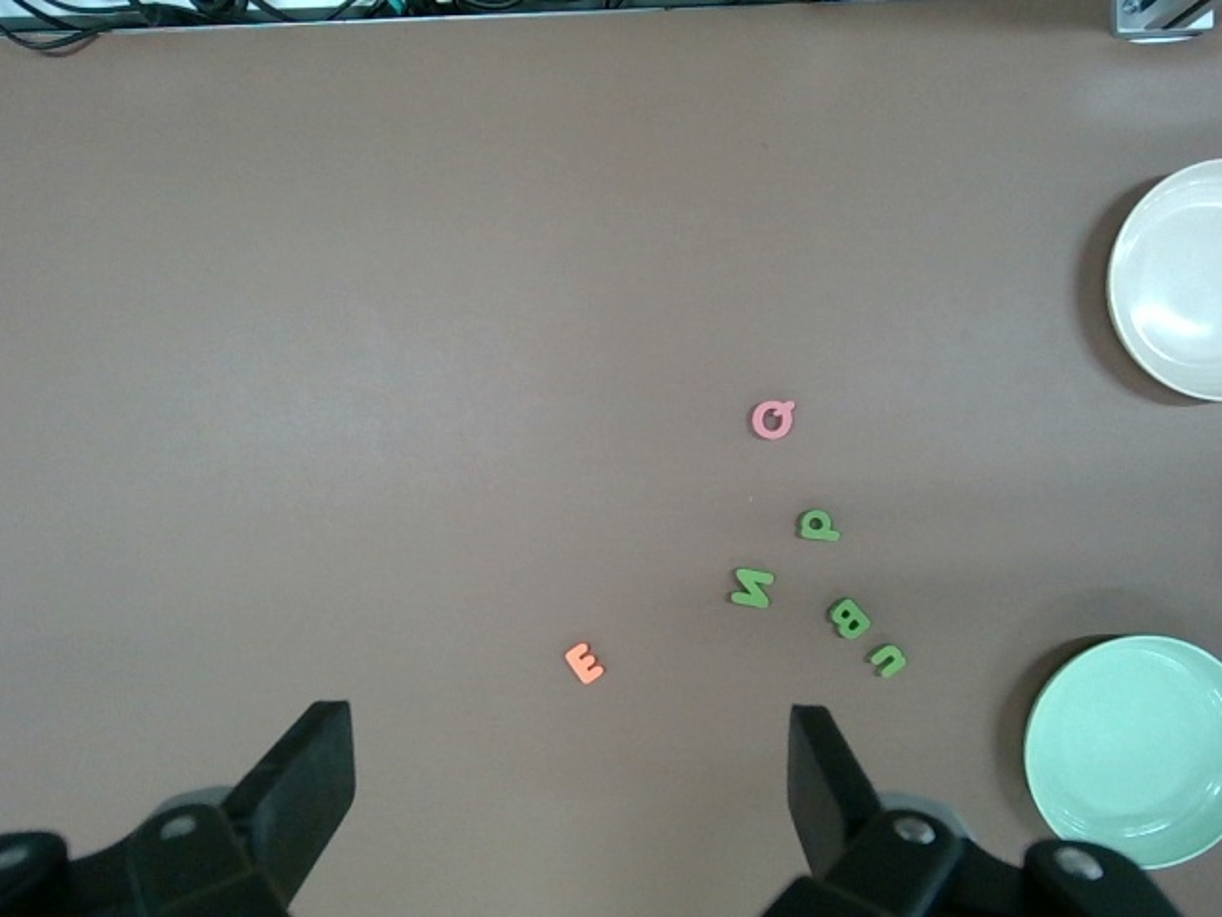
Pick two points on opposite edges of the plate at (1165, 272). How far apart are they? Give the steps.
True span ≈ 17.0 cm
Edge pixels: (1164, 180), (1164, 384)
Span in pixels = 384 − 180 = 204 px
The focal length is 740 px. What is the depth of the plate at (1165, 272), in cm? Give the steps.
Depth = focal length × true span / span in pixels = 740 × 17.0 / 204 = 61.7 cm
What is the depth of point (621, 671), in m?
0.638
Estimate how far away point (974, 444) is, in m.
0.636
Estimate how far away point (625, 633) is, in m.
0.637
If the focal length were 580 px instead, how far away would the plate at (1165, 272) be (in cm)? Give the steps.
Depth = focal length × true span / span in pixels = 580 × 17.0 / 204 = 48.3 cm
